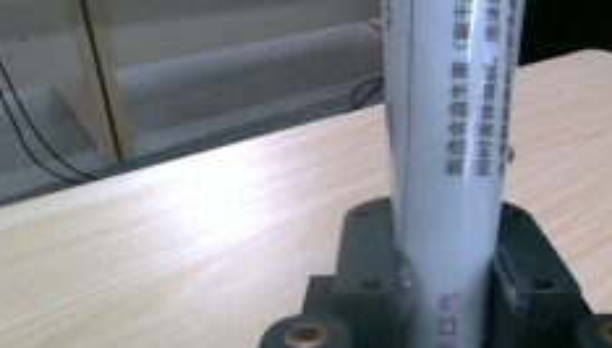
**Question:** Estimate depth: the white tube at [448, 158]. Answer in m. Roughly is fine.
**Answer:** 0.08 meters

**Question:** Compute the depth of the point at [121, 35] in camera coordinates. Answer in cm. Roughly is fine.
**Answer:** 140 centimeters

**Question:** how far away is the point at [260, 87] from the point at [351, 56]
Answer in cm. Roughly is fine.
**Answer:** 43 centimeters

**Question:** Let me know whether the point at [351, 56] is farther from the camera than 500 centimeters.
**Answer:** Nope

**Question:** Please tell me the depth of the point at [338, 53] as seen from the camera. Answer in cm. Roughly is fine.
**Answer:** 218 centimeters

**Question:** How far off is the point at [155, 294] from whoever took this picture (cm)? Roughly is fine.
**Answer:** 28 centimeters

